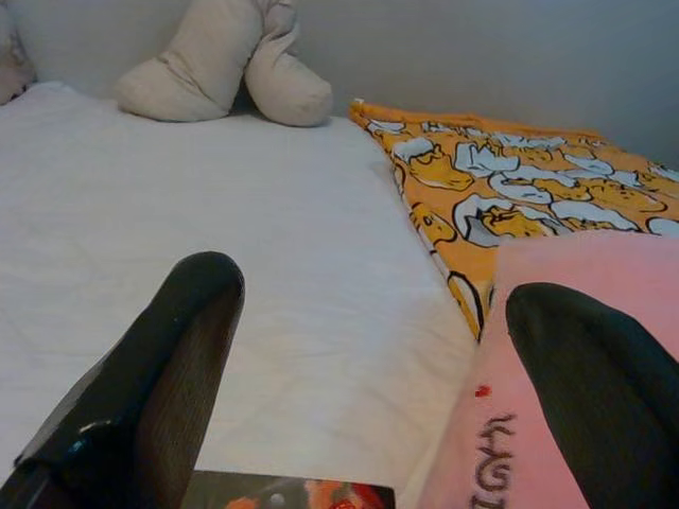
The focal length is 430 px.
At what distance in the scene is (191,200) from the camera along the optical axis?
1.946ft

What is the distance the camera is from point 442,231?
573mm

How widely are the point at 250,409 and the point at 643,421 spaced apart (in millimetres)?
281

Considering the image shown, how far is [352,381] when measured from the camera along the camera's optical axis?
0.343 metres

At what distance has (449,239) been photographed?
1.829 feet

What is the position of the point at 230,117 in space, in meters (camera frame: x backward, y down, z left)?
(-0.986, -0.319, 0.256)

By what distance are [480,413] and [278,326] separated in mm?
213

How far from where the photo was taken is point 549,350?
0.284ft

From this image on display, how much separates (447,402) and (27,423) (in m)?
0.292

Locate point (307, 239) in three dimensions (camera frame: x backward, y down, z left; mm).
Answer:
(-541, -21, 44)

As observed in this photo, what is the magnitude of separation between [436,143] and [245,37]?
468 mm

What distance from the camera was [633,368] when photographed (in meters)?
0.066

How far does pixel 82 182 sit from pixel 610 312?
682 mm

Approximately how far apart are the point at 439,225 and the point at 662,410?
0.538 m

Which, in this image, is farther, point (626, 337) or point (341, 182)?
point (341, 182)

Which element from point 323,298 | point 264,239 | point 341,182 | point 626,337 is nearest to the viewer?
point 626,337

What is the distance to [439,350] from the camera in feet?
1.271

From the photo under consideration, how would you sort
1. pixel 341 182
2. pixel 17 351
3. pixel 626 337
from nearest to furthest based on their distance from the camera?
1. pixel 626 337
2. pixel 17 351
3. pixel 341 182

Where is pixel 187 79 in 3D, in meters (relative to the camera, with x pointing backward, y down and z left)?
(-0.913, -0.378, 0.330)

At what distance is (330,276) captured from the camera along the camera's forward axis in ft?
1.557

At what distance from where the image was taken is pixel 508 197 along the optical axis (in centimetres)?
72.4

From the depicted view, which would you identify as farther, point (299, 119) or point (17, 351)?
point (299, 119)

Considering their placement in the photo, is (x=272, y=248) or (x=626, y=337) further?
(x=272, y=248)
